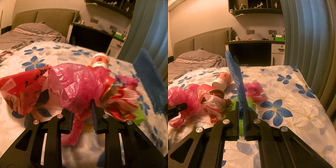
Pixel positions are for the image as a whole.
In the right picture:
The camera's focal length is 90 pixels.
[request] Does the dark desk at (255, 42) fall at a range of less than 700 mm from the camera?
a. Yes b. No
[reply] b.
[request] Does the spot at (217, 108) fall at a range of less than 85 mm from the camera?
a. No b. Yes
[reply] a.
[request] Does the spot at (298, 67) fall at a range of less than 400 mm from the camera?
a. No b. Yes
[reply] a.
